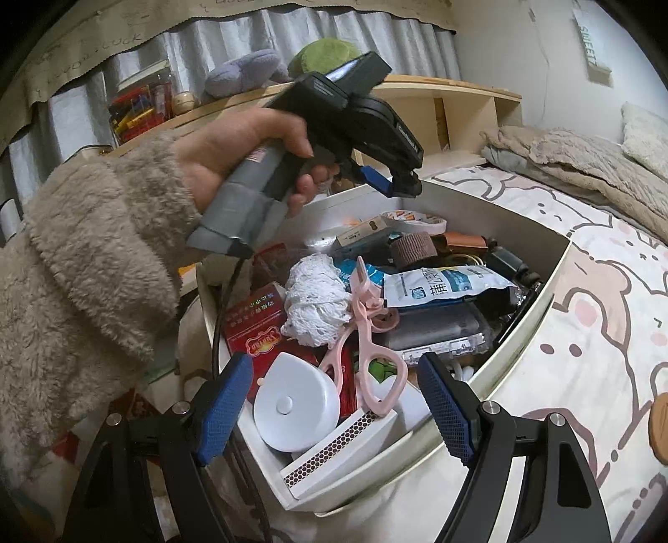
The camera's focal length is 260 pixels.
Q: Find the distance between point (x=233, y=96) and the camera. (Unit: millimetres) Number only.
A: 316
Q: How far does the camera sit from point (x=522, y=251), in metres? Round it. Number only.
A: 0.23
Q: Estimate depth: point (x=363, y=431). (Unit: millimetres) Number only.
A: 107
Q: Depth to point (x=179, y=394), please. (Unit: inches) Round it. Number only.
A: 21
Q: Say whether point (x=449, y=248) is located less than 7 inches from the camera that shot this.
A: No
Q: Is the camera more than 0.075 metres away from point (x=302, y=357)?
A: Yes
